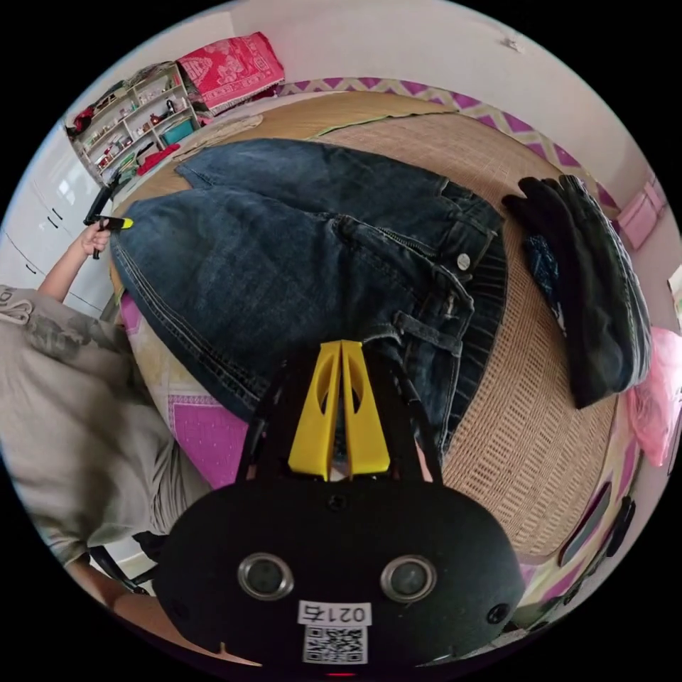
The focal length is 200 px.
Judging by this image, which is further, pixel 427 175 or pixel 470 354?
pixel 427 175

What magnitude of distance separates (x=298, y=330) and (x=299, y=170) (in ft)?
1.393

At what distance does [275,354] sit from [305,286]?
112mm

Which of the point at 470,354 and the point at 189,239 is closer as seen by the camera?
the point at 470,354

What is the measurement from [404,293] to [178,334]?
405 millimetres

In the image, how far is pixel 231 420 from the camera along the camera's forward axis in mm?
281

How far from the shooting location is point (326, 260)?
0.304 metres

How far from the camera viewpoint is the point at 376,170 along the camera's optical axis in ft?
1.189

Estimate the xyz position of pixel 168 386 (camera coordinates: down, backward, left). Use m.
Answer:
(0.070, -0.295, 0.333)

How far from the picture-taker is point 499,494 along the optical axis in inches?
8.76

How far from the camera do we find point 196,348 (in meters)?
0.296

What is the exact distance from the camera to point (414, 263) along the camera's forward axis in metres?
0.273

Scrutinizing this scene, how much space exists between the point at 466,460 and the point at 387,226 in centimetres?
40.8

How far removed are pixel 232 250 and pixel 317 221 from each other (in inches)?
6.79

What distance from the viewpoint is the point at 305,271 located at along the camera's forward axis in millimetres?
305

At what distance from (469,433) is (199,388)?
17.44 inches

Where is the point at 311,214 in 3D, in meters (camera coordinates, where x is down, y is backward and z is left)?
(-0.258, -0.338, 0.063)

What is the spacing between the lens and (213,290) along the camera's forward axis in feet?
1.028

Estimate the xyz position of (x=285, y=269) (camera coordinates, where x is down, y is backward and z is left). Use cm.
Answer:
(-12.9, -31.0, 9.5)

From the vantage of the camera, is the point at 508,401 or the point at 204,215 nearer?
the point at 508,401

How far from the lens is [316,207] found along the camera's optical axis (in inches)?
13.68
